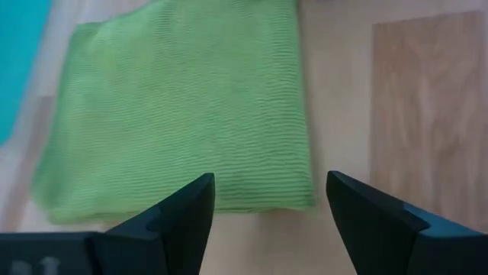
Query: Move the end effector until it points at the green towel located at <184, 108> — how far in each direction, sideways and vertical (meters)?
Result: left 0.050, up 0.020
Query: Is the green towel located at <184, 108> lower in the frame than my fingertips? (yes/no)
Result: No.
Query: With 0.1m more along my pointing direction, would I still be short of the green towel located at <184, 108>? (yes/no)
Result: No.
